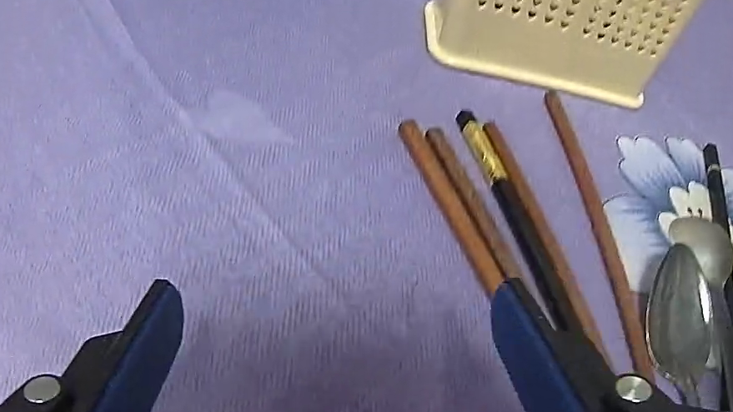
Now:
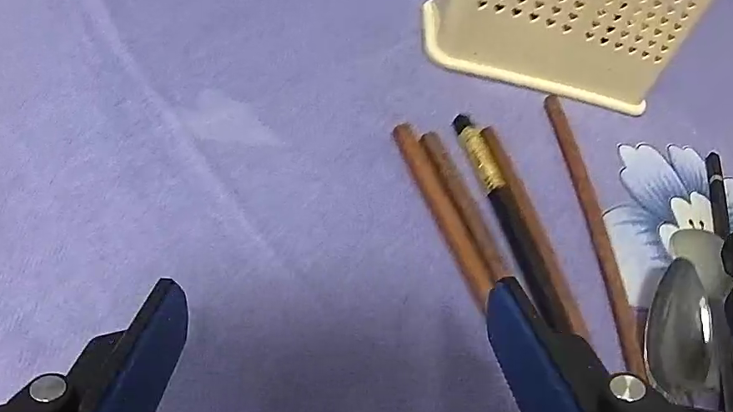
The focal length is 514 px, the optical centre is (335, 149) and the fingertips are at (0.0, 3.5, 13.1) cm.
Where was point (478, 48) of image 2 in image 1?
[479, 47]
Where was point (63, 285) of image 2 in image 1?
[84, 281]
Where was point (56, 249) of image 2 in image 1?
[76, 247]
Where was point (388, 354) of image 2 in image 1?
[397, 341]
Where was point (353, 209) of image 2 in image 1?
[363, 202]
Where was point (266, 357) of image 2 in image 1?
[279, 345]
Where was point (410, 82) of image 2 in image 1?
[414, 81]
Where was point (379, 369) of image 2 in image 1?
[388, 356]
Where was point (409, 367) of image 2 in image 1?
[417, 353]
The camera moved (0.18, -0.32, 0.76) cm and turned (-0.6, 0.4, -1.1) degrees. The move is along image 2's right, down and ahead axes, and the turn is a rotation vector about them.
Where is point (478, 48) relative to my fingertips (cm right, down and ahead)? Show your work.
In image 1: (479, 47)
Lens distortion: small
With the camera's turn undone = (479, 47) rotated by (0.6, -0.4, 1.1) degrees = (477, 44)
Disparity in y = 44 - 48 = -4 px, too small to triangulate
Estimated depth ~ 23.9 cm
Right of the camera ~ 6.9 cm
Down from the camera ~ -4.9 cm
From the fingertips = (right, down, depth) - fingertips = (6.9, -4.9, 23.9) - (0.0, 3.5, 13.1) = (6.9, -8.4, 10.8) cm
Between the fingers? no
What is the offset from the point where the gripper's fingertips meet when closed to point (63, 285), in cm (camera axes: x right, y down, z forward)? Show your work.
In image 1: (84, 281)
Lens distortion: too large to triangulate
Estimated depth ~ 14.1 cm
Right of the camera ~ -8.5 cm
Down from the camera ~ 4.3 cm
From the fingertips = (right, down, depth) - fingertips = (-8.5, 4.3, 14.1) - (0.0, 3.5, 13.1) = (-8.5, 0.8, 1.0) cm
Between the fingers? no
